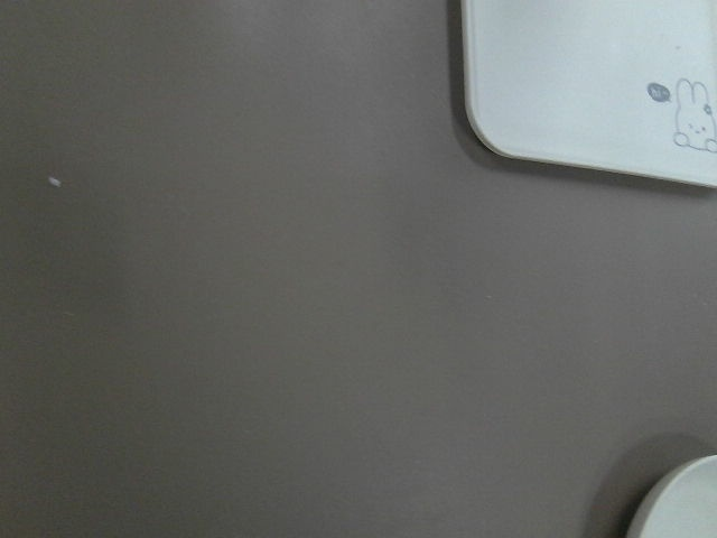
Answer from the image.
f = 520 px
Q1. If I'm looking through this camera, how far away is the spot at pixel (x=622, y=498)? Tell me briefly.
A1. 38.9 cm or so.

Q2. Next, the distance between the spot at pixel (x=198, y=281) and the spot at pixel (x=406, y=401). Tell me briefly.
A2. About 14.5 cm.

Q3. Quick one: the spot at pixel (x=463, y=22) or the spot at pixel (x=198, y=281), which is farther out from the camera? Tell me briefly.
A3. the spot at pixel (x=463, y=22)

Q4. Please tell me the depth of the spot at pixel (x=406, y=401) as seen from the camera. Tell me briefly.
A4. Maybe 32.4 cm.

Q5. If you measured straight from the spot at pixel (x=529, y=405) to the spot at pixel (x=595, y=345) with a ruler, what would you get? Tell me briefly.
A5. They're about 7.5 cm apart.

Q6. Camera distance of the spot at pixel (x=229, y=363)? Tell me briefly.
A6. About 28.4 cm from the camera.

Q7. Taking depth into account, what's the distance between the spot at pixel (x=622, y=498) and the spot at pixel (x=229, y=363)? Tell me briefly.
A7. Approximately 31.1 cm.

Q8. Could you check if the spot at pixel (x=595, y=345) is closer to the camera than 28 cm?
A8. No.

